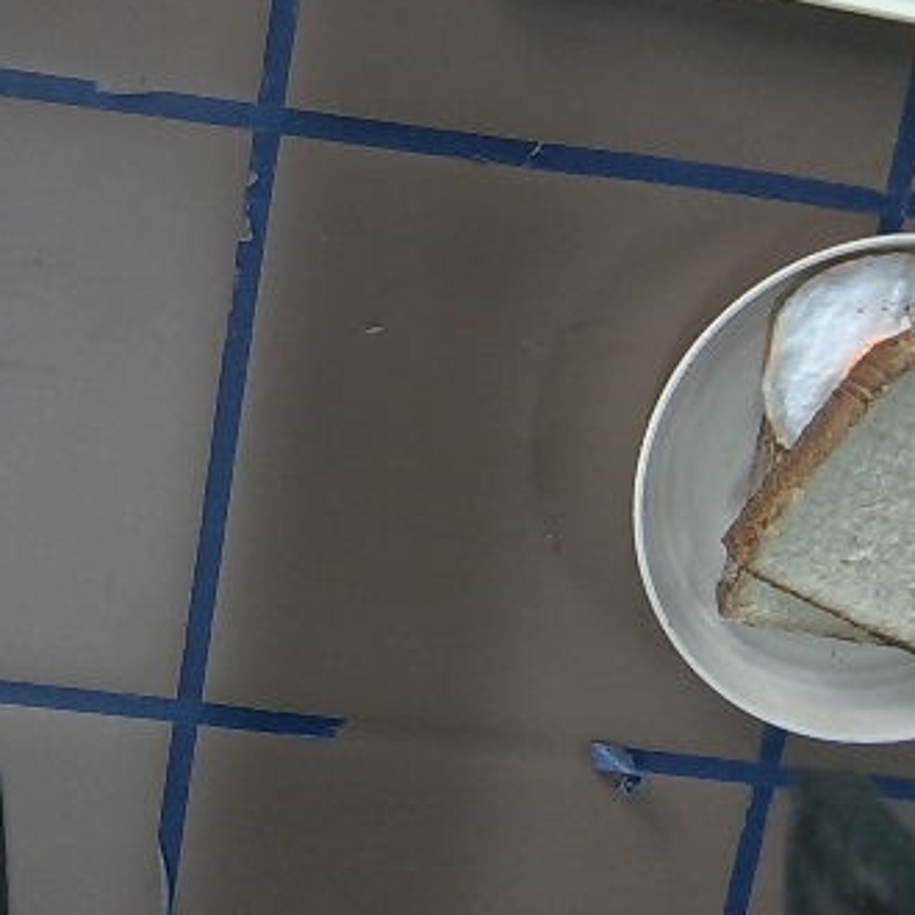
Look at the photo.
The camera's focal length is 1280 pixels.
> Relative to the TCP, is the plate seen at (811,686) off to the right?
yes
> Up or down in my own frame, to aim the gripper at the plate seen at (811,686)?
down
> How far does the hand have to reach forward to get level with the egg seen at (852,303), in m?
0.316m
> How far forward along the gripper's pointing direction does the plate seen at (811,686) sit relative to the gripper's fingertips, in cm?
34.2cm
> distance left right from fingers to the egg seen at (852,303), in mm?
196mm to the right
